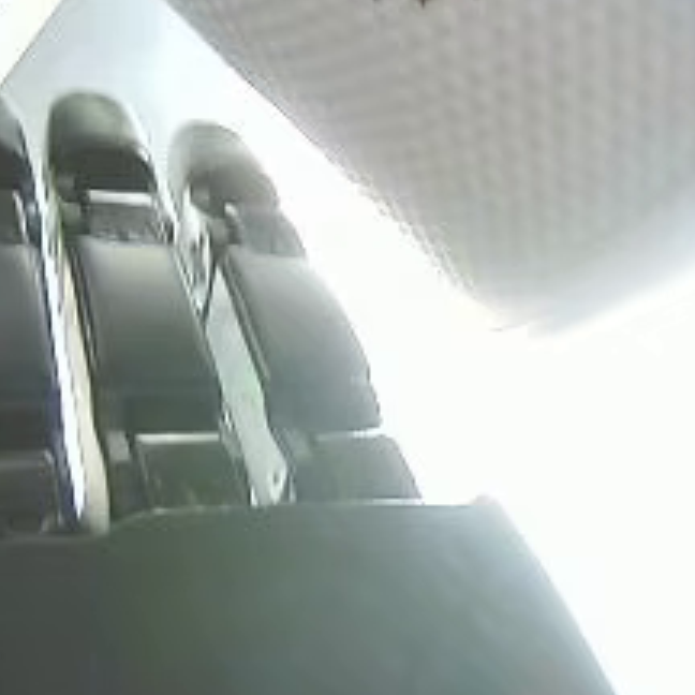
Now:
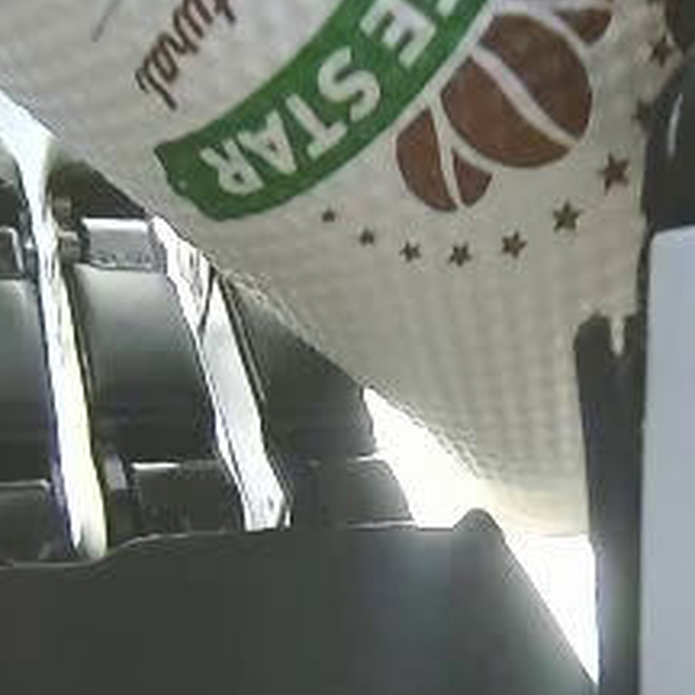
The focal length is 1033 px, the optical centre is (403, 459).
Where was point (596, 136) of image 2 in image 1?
out of view
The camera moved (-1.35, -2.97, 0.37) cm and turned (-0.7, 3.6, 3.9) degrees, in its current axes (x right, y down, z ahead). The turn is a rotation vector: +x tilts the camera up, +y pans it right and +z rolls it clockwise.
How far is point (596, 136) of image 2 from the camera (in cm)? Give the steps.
Match in image 1: out of view, so can't triangulate
Estimated depth ≈ 9.6 cm
